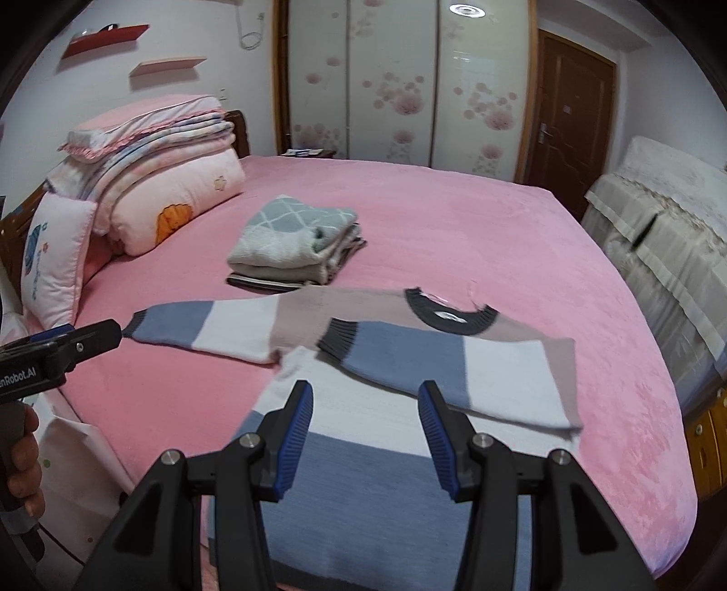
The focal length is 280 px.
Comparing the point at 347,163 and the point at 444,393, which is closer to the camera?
the point at 444,393

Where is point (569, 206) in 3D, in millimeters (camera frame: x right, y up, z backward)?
(2160, 1147, -2192)

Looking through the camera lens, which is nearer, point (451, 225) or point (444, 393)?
point (444, 393)

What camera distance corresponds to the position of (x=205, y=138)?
2.435 feet

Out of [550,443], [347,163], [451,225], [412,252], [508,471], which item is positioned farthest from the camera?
[347,163]

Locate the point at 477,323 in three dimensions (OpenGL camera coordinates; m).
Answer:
(0.192, -0.016, -0.451)

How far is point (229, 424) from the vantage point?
314 mm

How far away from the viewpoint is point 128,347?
393mm

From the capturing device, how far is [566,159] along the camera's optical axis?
190.4 centimetres

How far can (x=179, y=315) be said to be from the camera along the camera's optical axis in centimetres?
45.8

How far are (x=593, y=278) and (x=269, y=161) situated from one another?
1.819 m

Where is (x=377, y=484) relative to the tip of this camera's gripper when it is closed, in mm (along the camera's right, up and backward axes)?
(12, -145, -127)

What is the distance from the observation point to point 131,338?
40.9 cm

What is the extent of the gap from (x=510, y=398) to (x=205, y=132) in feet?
3.814

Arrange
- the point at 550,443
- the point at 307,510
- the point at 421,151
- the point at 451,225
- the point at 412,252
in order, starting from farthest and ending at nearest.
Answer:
1. the point at 421,151
2. the point at 451,225
3. the point at 412,252
4. the point at 550,443
5. the point at 307,510

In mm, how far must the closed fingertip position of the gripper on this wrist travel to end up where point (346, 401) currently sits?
226

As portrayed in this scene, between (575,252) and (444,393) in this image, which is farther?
(575,252)

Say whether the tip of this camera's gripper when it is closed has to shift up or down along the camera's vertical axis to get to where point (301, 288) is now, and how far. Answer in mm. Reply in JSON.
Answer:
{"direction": "up", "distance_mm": 84}

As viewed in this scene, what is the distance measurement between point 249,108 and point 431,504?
98.01 inches

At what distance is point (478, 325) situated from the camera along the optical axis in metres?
0.447

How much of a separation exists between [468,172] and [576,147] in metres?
1.389

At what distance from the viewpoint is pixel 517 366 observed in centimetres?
37.6

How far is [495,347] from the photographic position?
0.408 meters

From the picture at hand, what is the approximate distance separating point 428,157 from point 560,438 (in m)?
2.188

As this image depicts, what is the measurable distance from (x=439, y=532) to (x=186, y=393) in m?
0.379

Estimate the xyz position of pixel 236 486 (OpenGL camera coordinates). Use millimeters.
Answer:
(-33, -44, -56)

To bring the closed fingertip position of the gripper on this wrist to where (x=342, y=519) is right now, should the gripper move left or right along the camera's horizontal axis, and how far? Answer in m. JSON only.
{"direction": "left", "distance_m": 0.024}
